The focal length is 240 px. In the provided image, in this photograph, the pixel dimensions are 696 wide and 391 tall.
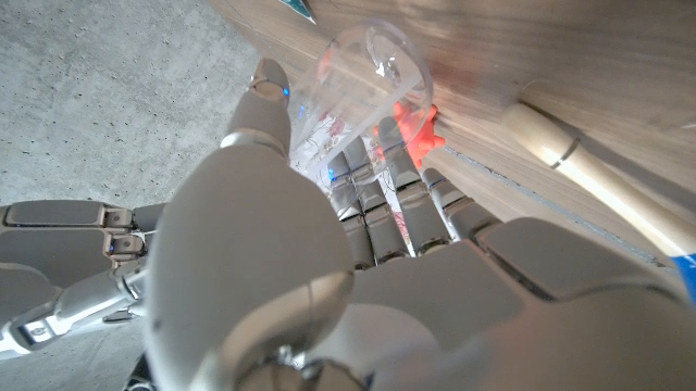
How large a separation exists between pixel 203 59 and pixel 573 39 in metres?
0.793

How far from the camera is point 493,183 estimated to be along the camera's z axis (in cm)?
30.3

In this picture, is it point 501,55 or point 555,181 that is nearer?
point 501,55

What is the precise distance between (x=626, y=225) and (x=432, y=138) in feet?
0.507

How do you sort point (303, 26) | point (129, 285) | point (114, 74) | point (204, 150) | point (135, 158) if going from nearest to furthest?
point (129, 285) < point (303, 26) < point (114, 74) < point (135, 158) < point (204, 150)

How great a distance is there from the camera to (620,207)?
12.5 cm

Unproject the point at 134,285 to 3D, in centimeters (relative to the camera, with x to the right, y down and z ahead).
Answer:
(-15.7, 5.7, 18.2)

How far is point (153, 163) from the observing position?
0.719 m

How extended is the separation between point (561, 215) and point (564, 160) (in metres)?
0.156

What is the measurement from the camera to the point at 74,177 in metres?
0.626

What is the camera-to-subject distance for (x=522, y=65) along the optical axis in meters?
0.122

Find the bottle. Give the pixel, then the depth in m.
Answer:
(374,75), 0.134 m

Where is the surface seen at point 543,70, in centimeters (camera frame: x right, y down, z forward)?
(9.6, -5.8, 11.6)

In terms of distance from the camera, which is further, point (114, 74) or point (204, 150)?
point (204, 150)

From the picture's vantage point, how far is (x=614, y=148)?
127 millimetres

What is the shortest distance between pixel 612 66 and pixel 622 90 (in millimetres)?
13

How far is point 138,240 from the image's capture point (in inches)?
7.79

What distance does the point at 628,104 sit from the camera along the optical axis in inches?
4.05
